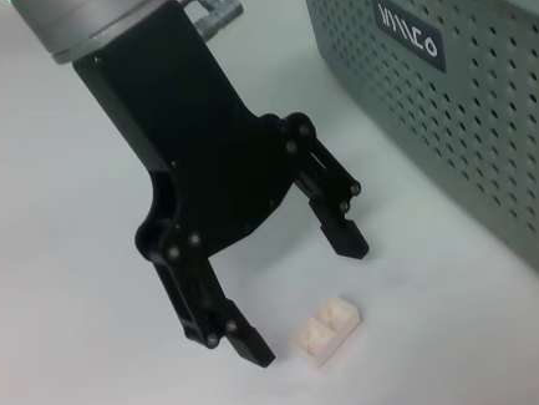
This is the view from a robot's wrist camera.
Set the gripper width for the block seen at (329, 328): how wide is it in mm? Just the number. 18
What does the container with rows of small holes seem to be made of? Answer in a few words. Grey plastic
What distance separates the block seen at (329, 328) from the camera in mm? Just the number. 342
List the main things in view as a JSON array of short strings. ["black two-fingered gripper", "small pale block", "grey perforated container", "white surface"]
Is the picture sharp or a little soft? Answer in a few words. A little soft
I need the length of the block seen at (329, 328). In mm, please. Just the number. 30
